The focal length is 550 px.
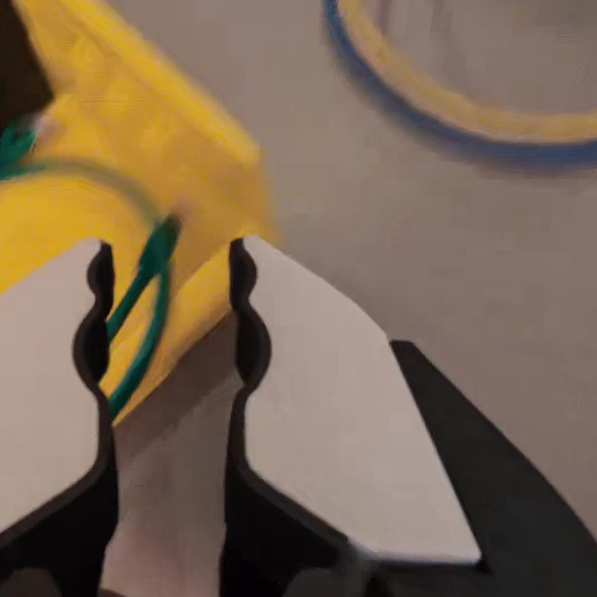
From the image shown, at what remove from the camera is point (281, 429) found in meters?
0.078

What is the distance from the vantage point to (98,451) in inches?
2.74

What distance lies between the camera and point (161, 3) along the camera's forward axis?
0.944 ft

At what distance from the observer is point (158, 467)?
0.774 ft

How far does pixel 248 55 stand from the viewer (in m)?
0.284

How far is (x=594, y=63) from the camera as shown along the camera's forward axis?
29.5 centimetres
